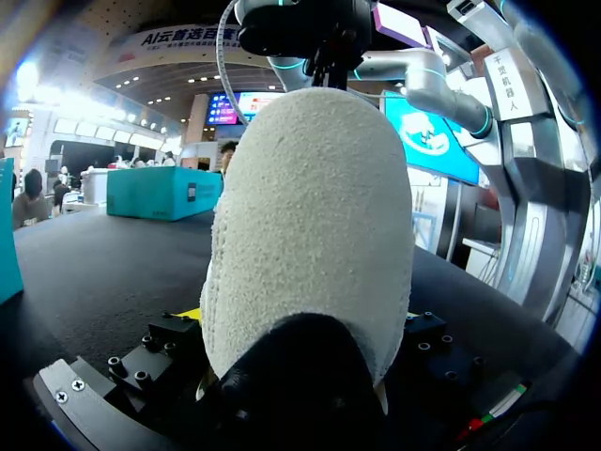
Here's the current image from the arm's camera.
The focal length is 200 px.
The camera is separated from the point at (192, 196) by 0.52m.
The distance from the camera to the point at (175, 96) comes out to 4.72m.
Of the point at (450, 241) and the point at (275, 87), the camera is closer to the point at (450, 241).
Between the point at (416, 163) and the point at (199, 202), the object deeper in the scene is the point at (416, 163).
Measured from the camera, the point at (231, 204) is 0.05m away.
